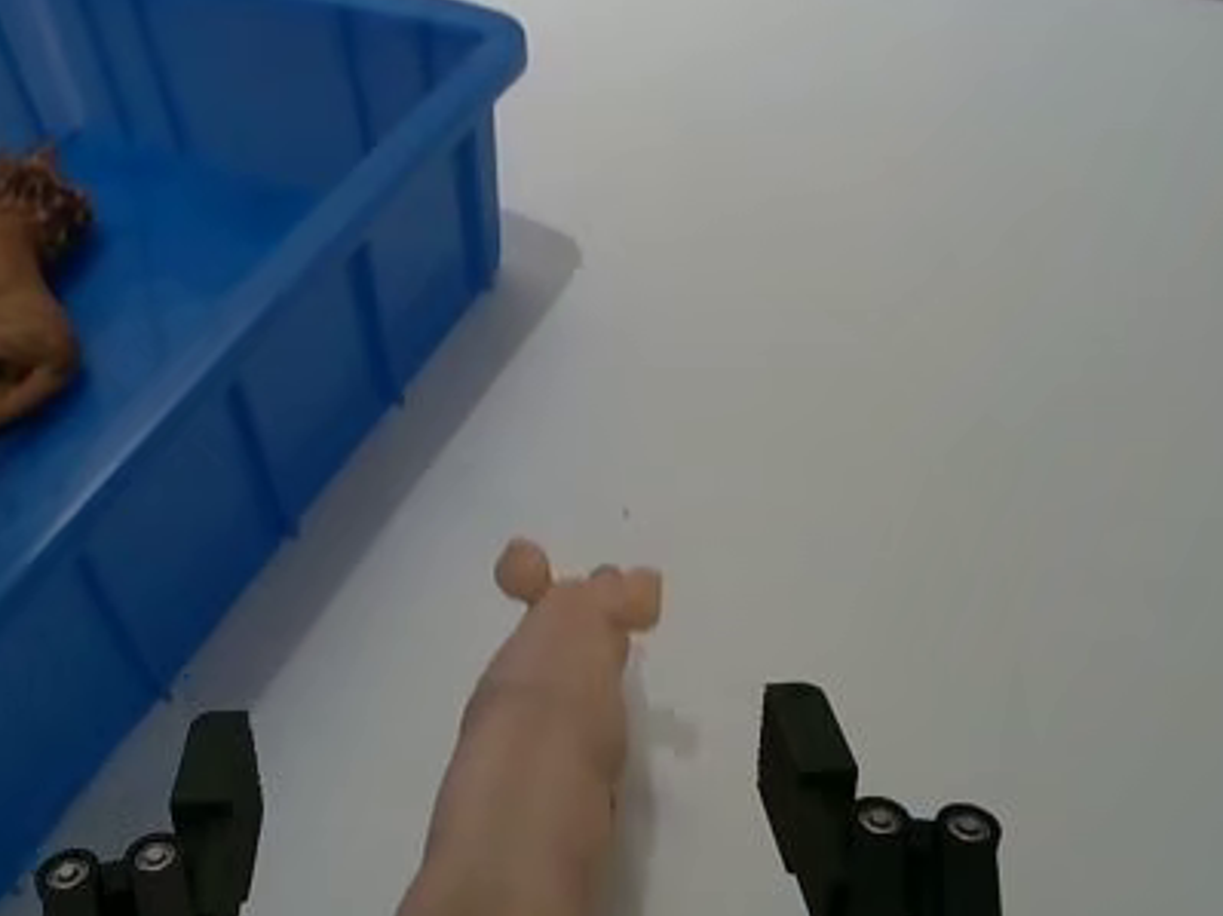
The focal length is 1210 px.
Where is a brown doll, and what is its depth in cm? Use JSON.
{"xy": [501, 905], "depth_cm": 17.4}
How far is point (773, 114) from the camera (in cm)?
38.2
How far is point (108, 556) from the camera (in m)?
0.221
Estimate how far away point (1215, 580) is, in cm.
25.6
